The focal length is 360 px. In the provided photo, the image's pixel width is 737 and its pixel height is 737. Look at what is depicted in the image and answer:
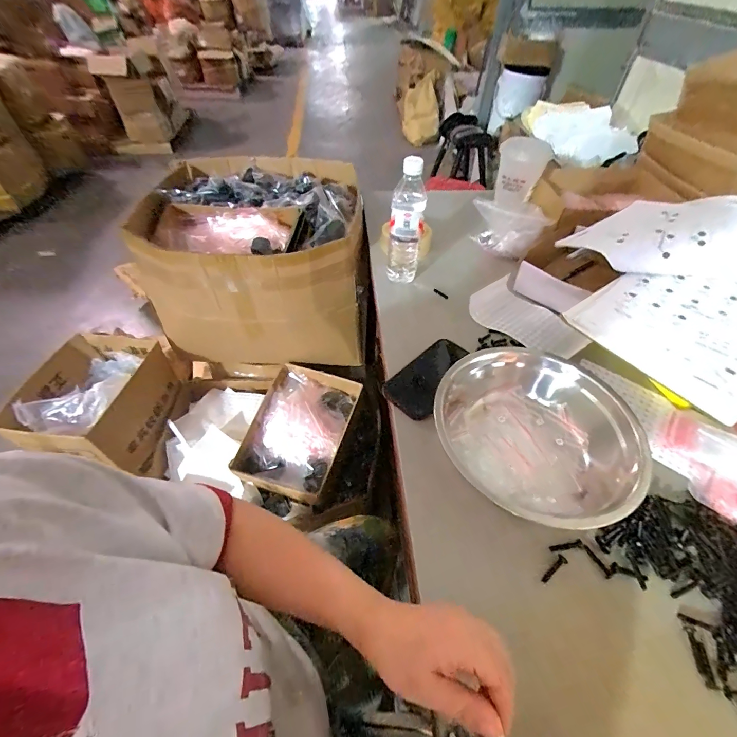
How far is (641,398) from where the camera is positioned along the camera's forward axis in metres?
0.57

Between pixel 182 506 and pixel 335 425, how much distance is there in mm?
617

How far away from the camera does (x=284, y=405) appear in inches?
37.80

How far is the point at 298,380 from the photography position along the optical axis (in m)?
1.02

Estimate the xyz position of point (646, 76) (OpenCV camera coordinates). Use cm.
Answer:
(100.2, -105.2, 129.6)

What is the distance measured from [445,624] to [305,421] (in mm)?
689

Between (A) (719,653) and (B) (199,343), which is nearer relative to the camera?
(A) (719,653)

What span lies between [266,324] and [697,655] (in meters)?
0.89

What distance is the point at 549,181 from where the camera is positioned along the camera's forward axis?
0.89 metres

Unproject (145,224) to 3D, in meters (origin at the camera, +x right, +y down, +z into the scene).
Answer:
(-0.606, -0.391, 0.979)

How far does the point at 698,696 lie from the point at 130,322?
233.3cm

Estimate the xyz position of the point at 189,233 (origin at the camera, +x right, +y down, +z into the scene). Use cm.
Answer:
(-45.8, -34.6, 92.3)

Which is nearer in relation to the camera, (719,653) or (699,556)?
(719,653)

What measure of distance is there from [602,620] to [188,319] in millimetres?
966

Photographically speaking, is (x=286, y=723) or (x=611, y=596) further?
(x=611, y=596)

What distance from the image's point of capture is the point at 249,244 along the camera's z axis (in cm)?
83.9

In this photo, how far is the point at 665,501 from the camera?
45.4 cm

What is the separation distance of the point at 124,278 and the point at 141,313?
0.821ft

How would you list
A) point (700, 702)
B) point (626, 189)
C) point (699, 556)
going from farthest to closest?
point (626, 189)
point (699, 556)
point (700, 702)

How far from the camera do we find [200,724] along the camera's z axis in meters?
0.23

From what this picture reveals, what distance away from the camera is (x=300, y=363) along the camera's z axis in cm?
103.0

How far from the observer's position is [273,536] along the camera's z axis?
358 millimetres

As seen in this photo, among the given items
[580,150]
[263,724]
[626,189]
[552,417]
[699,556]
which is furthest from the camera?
[580,150]
